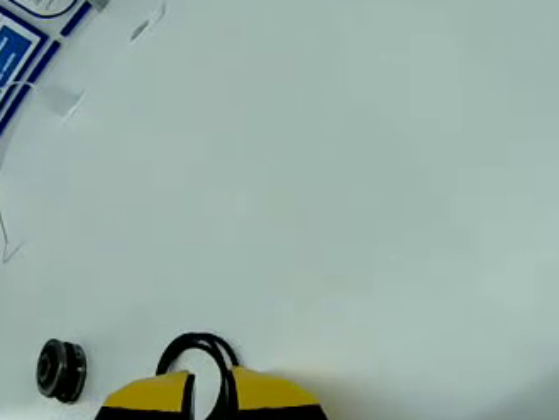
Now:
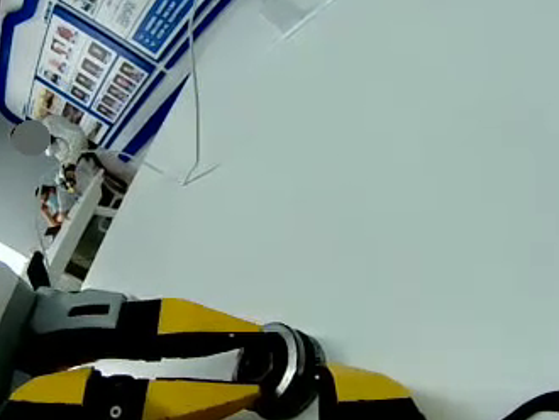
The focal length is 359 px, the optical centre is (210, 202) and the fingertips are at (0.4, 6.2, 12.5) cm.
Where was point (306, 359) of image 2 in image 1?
[68, 358]
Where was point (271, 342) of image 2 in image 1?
[49, 353]
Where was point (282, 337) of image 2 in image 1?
[54, 348]
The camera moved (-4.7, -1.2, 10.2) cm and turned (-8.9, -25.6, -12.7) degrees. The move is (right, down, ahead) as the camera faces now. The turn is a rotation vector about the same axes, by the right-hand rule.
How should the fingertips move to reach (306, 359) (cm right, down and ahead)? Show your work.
Match in image 1: (68, 358)
Lens distortion: too large to triangulate
Depth ≈ 12.9 cm
Right of the camera ≈ 3.8 cm
Down from the camera ≈ 6.2 cm
From the fingertips = (right, down, depth) - fingertips = (3.8, 6.2, 12.9) - (0.4, 6.2, 12.5) = (3.4, 0.0, 0.4) cm
Is that point where the fingertips would close? maybe
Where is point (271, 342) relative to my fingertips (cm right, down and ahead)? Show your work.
Match in image 1: (49, 353)
Lens distortion: too large to triangulate
Depth ≈ 14.1 cm
Right of the camera ≈ 2.6 cm
Down from the camera ≈ 5.9 cm
From the fingertips = (right, down, depth) - fingertips = (2.6, 5.9, 14.1) - (0.4, 6.2, 12.5) = (2.2, -0.3, 1.6) cm
Is that point where the fingertips would close? no
